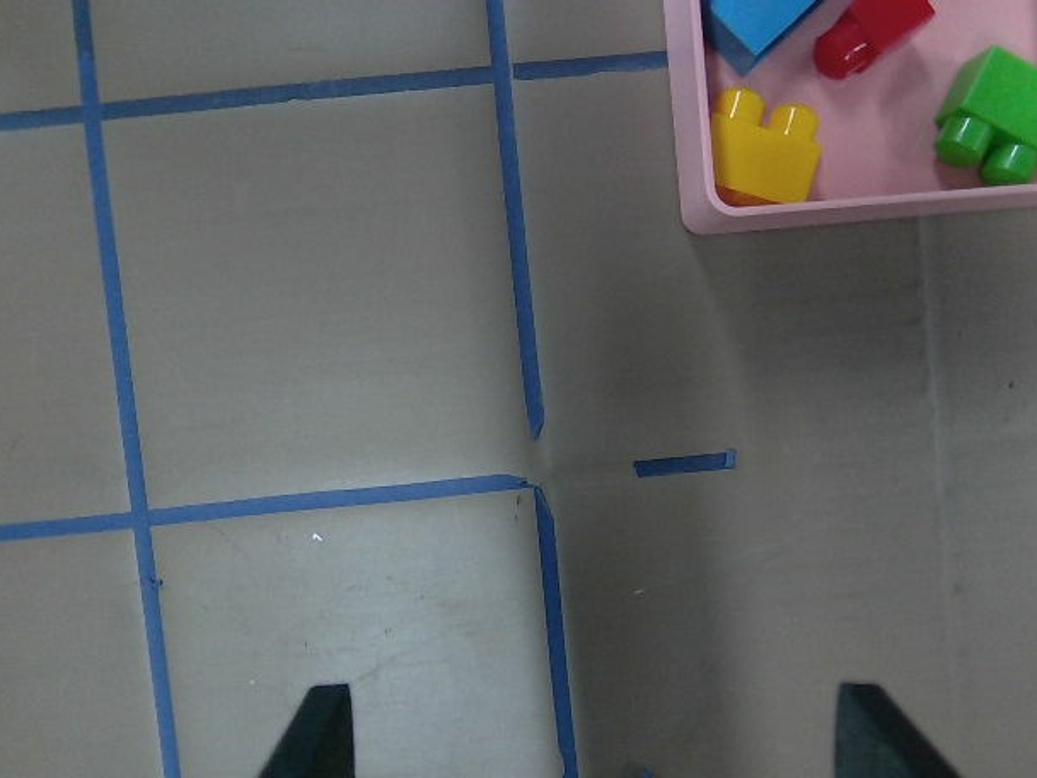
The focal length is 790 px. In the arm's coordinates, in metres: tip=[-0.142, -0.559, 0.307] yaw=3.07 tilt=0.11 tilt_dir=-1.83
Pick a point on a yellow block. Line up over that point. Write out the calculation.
Yellow block: at (766, 162)
Spot straight below the gripper: (554, 507)
Gap right in the picture ≈ 0.119 m
Gap up in the picture ≈ 0.190 m
Picture right, in the arm's axes = (cos(yaw), sin(yaw)) = (cos(3.07), sin(3.07)) = (-0.997, 0.072)
Picture up, in the arm's axes = (-sin(yaw), cos(yaw)) = (-0.072, -0.997)
Move = gap right × picture right + gap up × picture up = 0.119 × (-0.997, 0.072) + 0.190 × (-0.072, -0.997) = (-0.132, -0.181) m
Target = tip + move = (-0.142, -0.559) + (-0.132, -0.181) = (-0.274, -0.740) m
Distance to move = √((-0.132)² + (-0.181)²) = 0.224 m
Lined up before moving (within 0.02 m)? 0.224 ≥ 0.02, so no
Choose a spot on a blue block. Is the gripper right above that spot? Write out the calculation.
Blue block: at (744, 29)
Spot straight below the gripper: (554, 507)
Gap right in the picture ≈ 0.108 m
Gap up in the picture ≈ 0.260 m
Picture right, in the arm's axes = (cos(yaw), sin(yaw)) = (cos(3.07), sin(3.07)) = (-0.997, 0.072)
Picture up, in the arm's axes = (-sin(yaw), cos(yaw)) = (-0.072, -0.997)
Move = gap right × picture right + gap up × picture up = 0.108 × (-0.997, 0.072) + 0.260 × (-0.072, -0.997) = (-0.126, -0.251) m
Target = tip + move = (-0.142, -0.559) + (-0.126, -0.251) = (-0.268, -0.810) m
Distance to move = √((-0.126)² + (-0.251)²) = 0.281 m
Lined up (within 0.02 m)? 0.281 ≥ 0.02, so no
